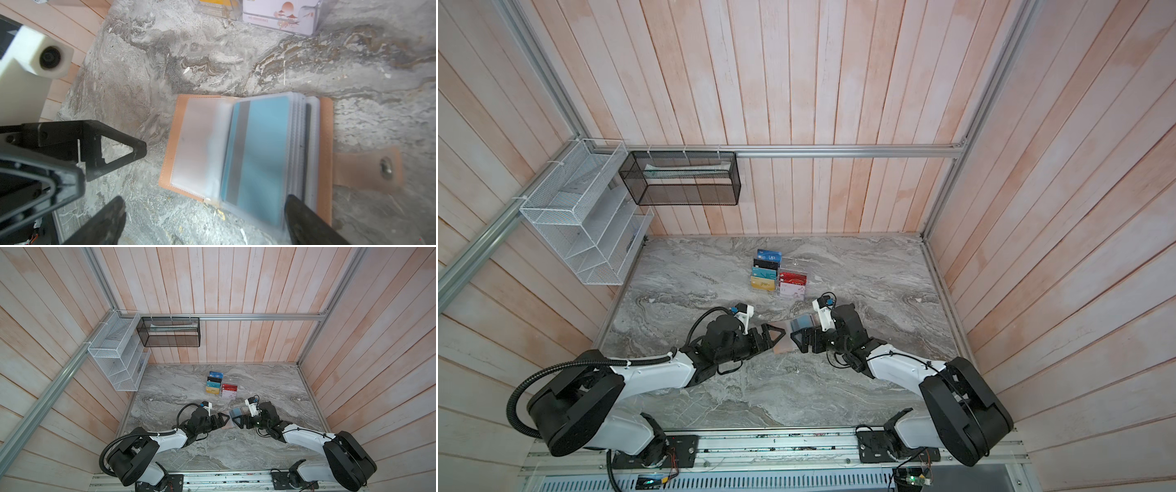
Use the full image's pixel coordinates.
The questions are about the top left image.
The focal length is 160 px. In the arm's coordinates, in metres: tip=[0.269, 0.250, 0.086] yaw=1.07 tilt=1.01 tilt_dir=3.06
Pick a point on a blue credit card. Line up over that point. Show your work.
Blue credit card: at (265, 157)
Spot straight below the gripper: (236, 199)
Gap right in the picture ≈ 0.029 m
Gap up in the picture ≈ 0.028 m
Picture right, in the arm's axes = (cos(yaw), sin(yaw)) = (cos(1.07), sin(1.07)) = (0.480, 0.877)
Picture up, in the arm's axes = (-sin(yaw), cos(yaw)) = (-0.877, 0.480)
Move = gap right × picture right + gap up × picture up = 0.029 × (0.480, 0.877) + 0.028 × (-0.877, 0.480) = (-0.011, 0.039) m
New position = tip + move = (0.269, 0.250) + (-0.011, 0.039) = (0.258, 0.289) m
Distance to move = √((-0.011)² + 0.039²) = 0.041 m
Lined up to begin with (within 0.02 m)? 0.041 ≥ 0.02, so no
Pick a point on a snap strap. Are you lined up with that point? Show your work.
Snap strap: at (366, 167)
Spot straight below the gripper: (236, 199)
Gap right in the picture ≈ 0.088 m
Gap up in the picture ≈ 0.020 m
Picture right, in the arm's axes = (cos(yaw), sin(yaw)) = (cos(1.07), sin(1.07)) = (0.480, 0.877)
Picture up, in the arm's axes = (-sin(yaw), cos(yaw)) = (-0.877, 0.480)
Move = gap right × picture right + gap up × picture up = 0.088 × (0.480, 0.877) + 0.020 × (-0.877, 0.480) = (0.025, 0.087) m
New position = tip + move = (0.269, 0.250) + (0.025, 0.087) = (0.294, 0.337) m
Distance to move = √(0.025² + 0.087²) = 0.091 m
Lined up (within 0.02 m)? 0.091 ≥ 0.02, so no
